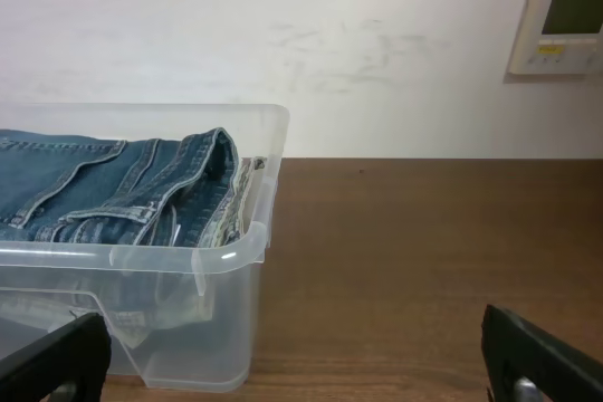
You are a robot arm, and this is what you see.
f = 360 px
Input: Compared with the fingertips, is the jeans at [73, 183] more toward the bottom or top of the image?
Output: top
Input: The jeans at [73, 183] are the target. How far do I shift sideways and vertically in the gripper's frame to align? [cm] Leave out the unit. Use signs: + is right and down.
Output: [-17.2, 4.0]
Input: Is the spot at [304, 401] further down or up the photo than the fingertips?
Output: down
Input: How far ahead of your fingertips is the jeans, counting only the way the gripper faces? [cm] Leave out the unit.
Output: 20.3
